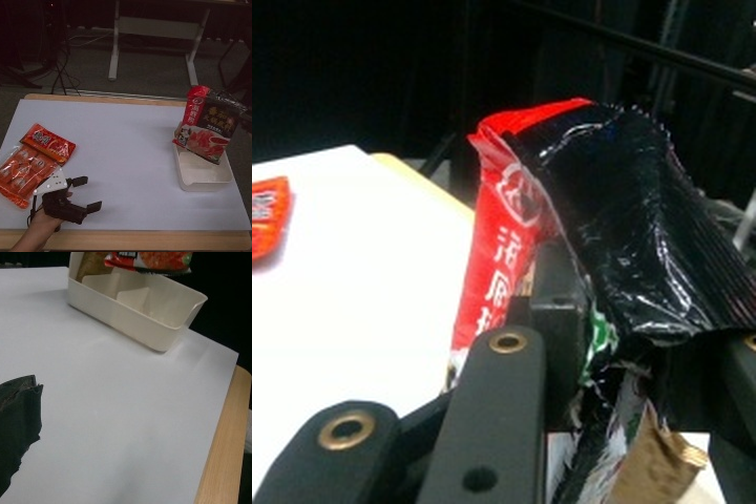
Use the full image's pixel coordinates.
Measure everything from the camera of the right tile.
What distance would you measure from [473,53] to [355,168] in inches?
40.37

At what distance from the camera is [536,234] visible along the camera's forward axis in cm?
12.5

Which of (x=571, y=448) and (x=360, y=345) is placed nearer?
(x=571, y=448)

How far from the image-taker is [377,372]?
43.0 centimetres

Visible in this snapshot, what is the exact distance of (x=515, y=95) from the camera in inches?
66.59

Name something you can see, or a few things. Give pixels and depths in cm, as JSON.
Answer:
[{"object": "foil", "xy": [624, 230], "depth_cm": 8.6}]

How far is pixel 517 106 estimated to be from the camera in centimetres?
170.2

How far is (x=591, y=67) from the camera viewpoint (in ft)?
4.92

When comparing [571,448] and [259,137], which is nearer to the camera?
[571,448]

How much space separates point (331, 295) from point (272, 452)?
0.18m

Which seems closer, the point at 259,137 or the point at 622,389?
the point at 622,389

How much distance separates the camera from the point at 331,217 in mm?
624

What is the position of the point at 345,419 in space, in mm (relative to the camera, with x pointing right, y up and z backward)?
(-21, -22, -64)

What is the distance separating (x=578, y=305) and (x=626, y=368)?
0.045ft

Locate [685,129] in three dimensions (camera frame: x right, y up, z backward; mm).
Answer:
(879, 596, -2111)

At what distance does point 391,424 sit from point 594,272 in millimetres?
41

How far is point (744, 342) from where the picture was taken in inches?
2.68

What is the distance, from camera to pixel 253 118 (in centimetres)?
133.5
